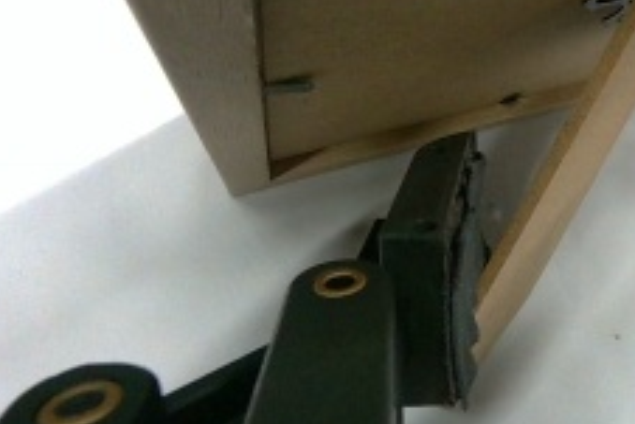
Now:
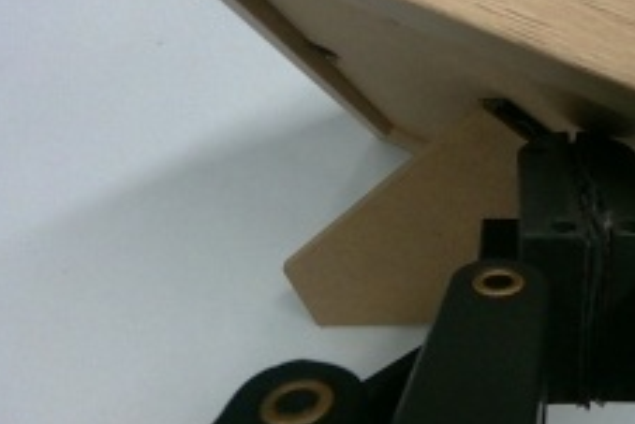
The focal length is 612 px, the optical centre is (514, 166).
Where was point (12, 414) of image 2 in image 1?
out of view
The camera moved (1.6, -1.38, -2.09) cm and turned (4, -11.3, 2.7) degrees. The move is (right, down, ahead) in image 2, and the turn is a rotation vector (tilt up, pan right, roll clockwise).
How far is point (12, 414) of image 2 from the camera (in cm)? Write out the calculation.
Match in image 1: out of view, so can't triangulate
Estimated depth ≈ 14.9 cm
